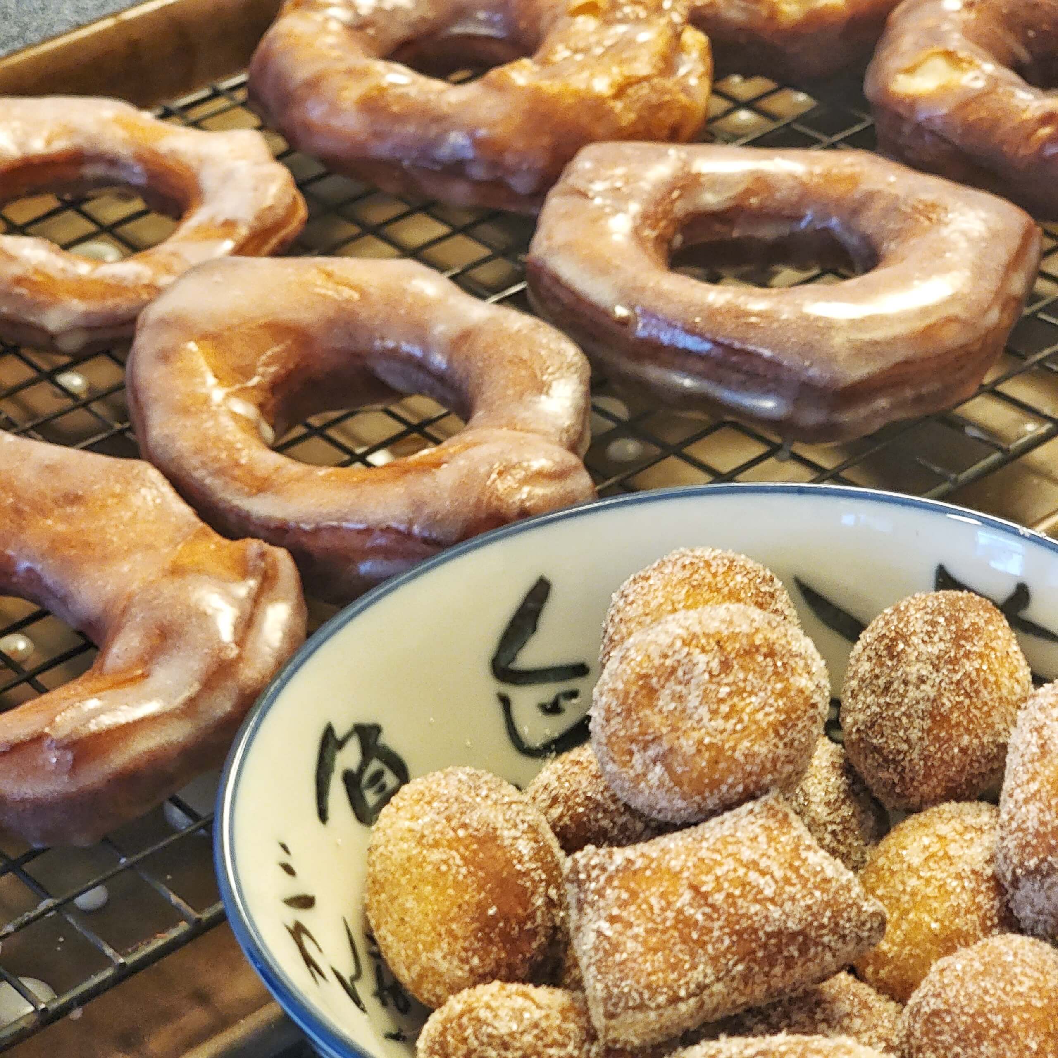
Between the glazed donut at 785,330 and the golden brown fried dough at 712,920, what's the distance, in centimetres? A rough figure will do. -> I'd say 15 cm.
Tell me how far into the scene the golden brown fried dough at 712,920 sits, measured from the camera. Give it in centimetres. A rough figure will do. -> 29 cm.
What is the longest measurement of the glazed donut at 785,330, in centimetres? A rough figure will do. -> Around 9 cm long.
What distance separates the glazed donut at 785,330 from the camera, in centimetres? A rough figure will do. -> 41 cm, roughly.
